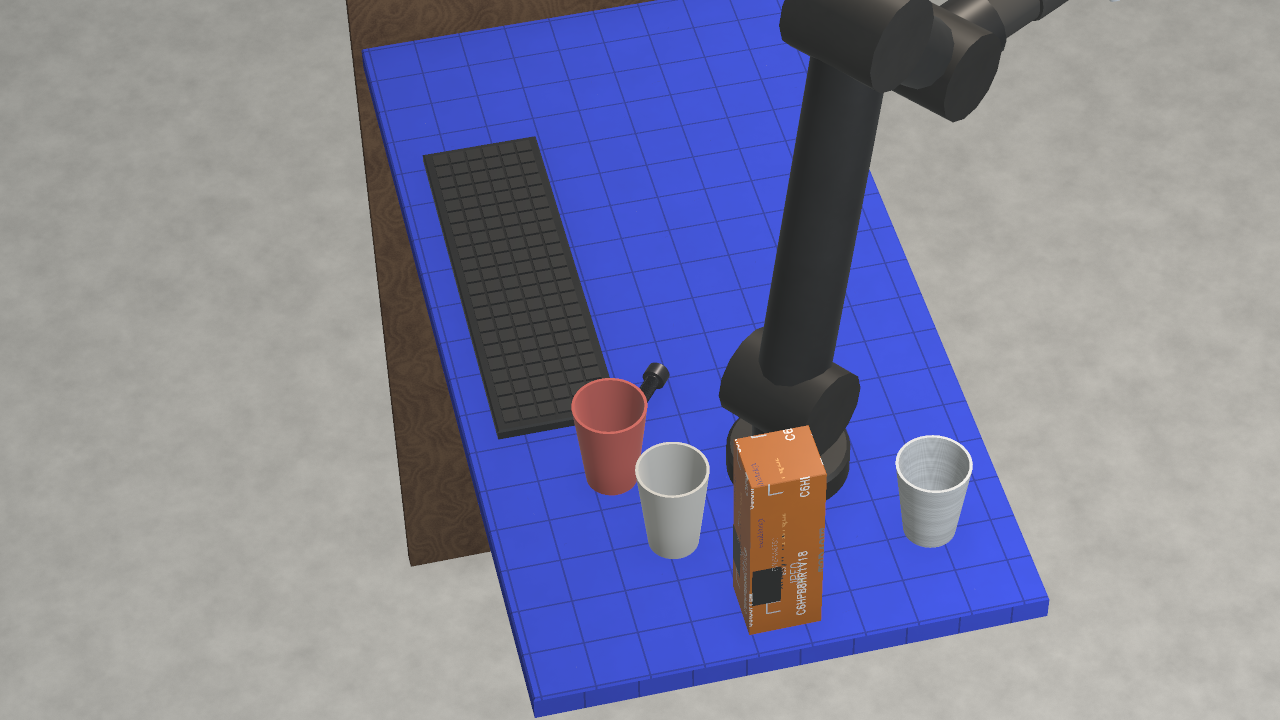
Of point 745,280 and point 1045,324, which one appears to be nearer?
point 745,280

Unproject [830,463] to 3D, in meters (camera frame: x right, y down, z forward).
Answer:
(0.193, 0.105, 3.161)

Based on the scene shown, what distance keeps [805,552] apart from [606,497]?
0.280 m

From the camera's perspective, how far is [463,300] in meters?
3.359

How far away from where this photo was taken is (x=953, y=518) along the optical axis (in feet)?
10.168

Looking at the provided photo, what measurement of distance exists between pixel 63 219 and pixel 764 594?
213.9 centimetres

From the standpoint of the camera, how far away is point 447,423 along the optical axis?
416.0 cm

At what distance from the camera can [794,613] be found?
3047 millimetres

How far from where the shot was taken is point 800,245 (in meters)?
2.976

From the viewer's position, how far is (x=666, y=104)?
3589 millimetres

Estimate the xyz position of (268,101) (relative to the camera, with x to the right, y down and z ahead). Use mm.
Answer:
(-598, -416, 5023)

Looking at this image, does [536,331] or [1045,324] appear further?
[1045,324]

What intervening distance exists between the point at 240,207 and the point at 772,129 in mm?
1512

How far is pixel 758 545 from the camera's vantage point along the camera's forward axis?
295.9 centimetres

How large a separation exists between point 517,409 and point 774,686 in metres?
1.072

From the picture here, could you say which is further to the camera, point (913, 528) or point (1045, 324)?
point (1045, 324)

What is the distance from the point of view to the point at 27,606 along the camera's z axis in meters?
4.316
